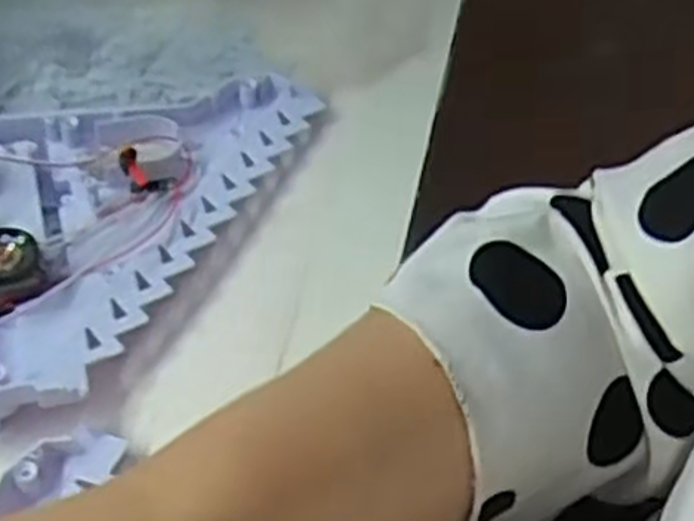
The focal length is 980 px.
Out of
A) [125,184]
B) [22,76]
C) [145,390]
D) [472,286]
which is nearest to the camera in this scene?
[472,286]

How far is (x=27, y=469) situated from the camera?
0.993ft

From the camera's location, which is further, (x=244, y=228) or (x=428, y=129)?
(x=428, y=129)

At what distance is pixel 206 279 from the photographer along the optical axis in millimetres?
367

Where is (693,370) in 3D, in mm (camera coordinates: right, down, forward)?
(106, 34, 305)

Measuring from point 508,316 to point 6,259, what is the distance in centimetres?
17.5

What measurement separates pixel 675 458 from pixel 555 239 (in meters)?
0.085

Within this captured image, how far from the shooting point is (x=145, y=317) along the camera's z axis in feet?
1.124

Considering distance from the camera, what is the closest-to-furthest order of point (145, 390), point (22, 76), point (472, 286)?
point (472, 286)
point (145, 390)
point (22, 76)

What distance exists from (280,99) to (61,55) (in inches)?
3.98

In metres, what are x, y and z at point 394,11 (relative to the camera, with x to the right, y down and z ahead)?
(0.021, -0.111, 0.438)

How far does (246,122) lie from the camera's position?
1.344 ft

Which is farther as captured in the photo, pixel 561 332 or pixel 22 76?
pixel 22 76

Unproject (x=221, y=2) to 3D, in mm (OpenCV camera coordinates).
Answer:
(-57, -118, 444)

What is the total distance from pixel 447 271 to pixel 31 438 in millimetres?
148

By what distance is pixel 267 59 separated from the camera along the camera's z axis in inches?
17.35

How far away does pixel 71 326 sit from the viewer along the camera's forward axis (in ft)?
1.116

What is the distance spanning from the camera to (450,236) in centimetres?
32.0

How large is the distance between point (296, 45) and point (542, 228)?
0.580 feet

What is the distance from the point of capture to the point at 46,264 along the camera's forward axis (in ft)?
1.165

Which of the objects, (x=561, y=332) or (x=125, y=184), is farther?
(x=125, y=184)

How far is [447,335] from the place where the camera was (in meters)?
0.284
